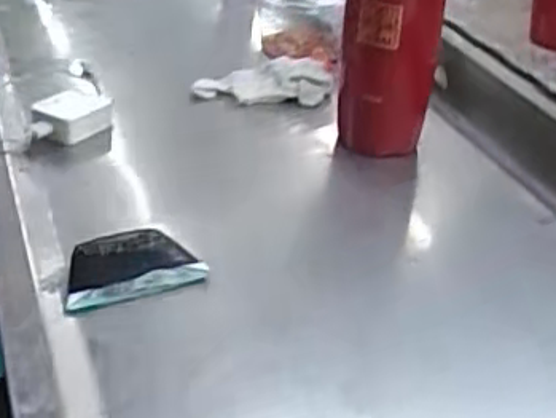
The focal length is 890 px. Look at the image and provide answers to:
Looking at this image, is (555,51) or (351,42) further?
(555,51)

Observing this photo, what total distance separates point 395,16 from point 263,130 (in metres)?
0.230

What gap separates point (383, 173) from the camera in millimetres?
780

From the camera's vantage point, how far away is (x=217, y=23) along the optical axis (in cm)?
136.7

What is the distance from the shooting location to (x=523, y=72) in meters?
0.909

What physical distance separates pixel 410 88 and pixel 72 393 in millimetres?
429

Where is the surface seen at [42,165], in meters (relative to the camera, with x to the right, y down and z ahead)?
(-0.193, -0.036, 0.753)

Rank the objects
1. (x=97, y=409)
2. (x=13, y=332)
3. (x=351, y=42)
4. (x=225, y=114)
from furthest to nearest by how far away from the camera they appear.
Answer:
(x=225, y=114), (x=351, y=42), (x=13, y=332), (x=97, y=409)

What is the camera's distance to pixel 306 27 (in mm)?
1034

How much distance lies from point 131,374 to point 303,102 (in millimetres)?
442

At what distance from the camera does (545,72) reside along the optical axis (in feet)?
2.945

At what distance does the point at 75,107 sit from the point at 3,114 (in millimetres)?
61

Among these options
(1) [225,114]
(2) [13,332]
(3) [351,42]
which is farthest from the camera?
(1) [225,114]

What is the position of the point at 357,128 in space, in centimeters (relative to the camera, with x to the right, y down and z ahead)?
(7.4, -7.5, 82.3)

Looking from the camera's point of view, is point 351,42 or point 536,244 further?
point 351,42

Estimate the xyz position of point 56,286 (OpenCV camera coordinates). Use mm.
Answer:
(-137, 48, 571)

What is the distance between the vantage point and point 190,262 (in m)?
0.590

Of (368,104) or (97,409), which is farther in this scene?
(368,104)

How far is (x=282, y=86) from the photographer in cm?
89.5

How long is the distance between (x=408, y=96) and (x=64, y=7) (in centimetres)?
56.8

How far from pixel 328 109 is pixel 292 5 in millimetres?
179

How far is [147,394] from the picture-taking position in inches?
19.66

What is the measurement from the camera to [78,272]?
595 millimetres
